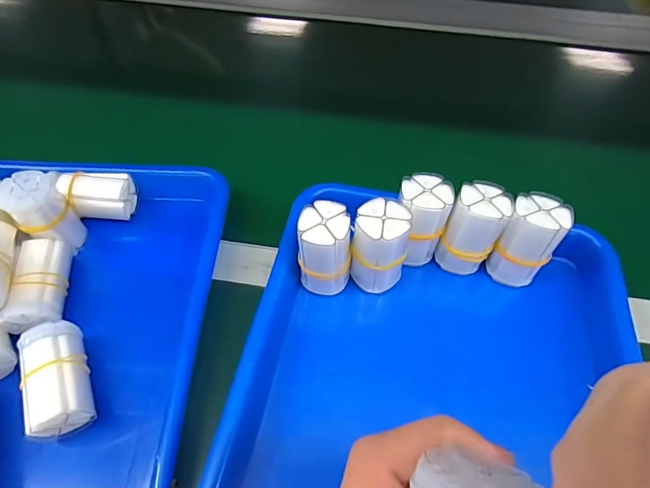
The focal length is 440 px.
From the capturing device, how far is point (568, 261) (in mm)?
345

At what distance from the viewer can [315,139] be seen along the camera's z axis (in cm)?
83.2

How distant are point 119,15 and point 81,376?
4.521ft

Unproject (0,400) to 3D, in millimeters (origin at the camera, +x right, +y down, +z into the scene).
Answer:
(-224, 108, 301)

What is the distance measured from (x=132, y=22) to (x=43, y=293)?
1.335 meters

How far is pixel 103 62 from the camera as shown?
1443 mm

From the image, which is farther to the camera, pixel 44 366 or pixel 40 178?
pixel 40 178

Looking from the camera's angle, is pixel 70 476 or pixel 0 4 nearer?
pixel 70 476

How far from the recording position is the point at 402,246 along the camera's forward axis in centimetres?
29.9

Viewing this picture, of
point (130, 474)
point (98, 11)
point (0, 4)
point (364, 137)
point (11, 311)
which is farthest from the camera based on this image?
point (0, 4)

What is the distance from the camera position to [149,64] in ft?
4.781

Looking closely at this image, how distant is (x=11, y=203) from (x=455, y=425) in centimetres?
33.7

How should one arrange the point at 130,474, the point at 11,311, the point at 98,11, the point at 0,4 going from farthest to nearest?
the point at 0,4 → the point at 98,11 → the point at 11,311 → the point at 130,474

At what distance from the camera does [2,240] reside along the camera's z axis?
32.1cm

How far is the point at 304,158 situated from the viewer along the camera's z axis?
83.4 centimetres

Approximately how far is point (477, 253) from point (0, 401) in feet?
1.153

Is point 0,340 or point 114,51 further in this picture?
point 114,51

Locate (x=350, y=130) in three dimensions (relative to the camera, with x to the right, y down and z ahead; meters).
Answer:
(0.050, -0.223, 0.852)

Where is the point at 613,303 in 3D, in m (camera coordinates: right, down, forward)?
(0.204, 0.042, 0.308)

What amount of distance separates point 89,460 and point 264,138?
2.043 feet

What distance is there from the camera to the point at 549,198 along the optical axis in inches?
11.92

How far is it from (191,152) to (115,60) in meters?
0.852

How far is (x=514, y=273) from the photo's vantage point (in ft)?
1.077
